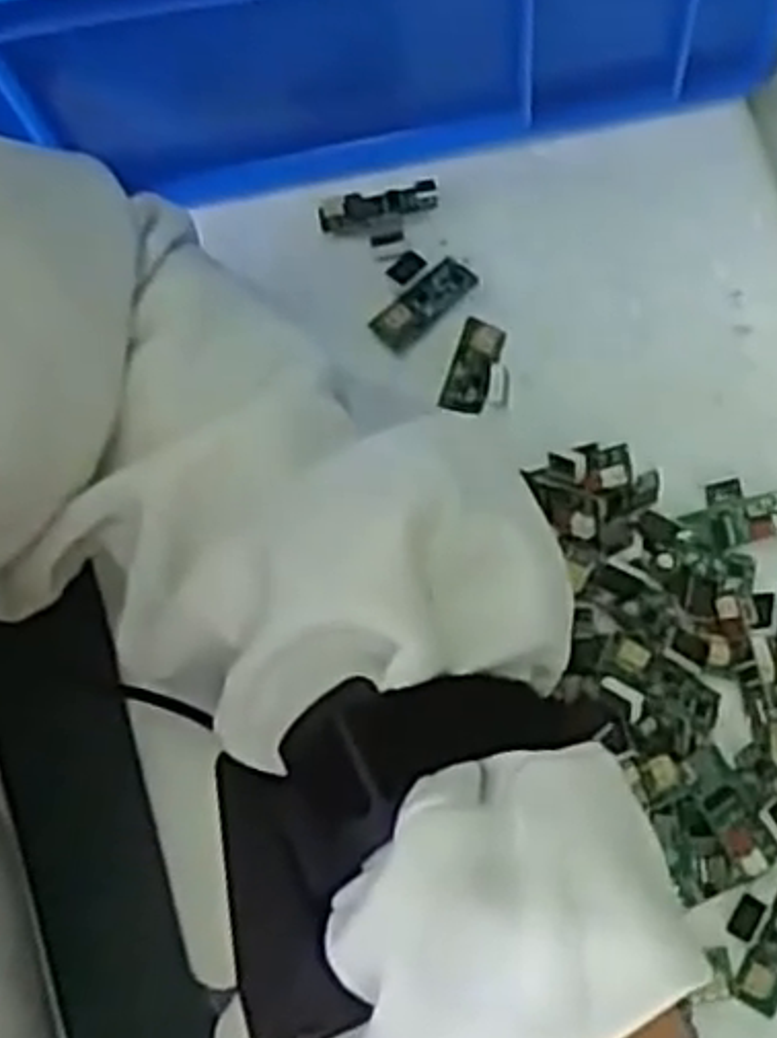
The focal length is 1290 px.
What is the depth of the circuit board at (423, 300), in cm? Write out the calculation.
Edge pixels: (381, 343), (465, 264)
True size ~ 3.8 cm
Size in the image = sqrt((465 - 381)**2 + (343 - 264)**2) = 115 px
Distance = focal length * true size / size in the image = 1290 * 3.8 / 115 = 42.6 cm
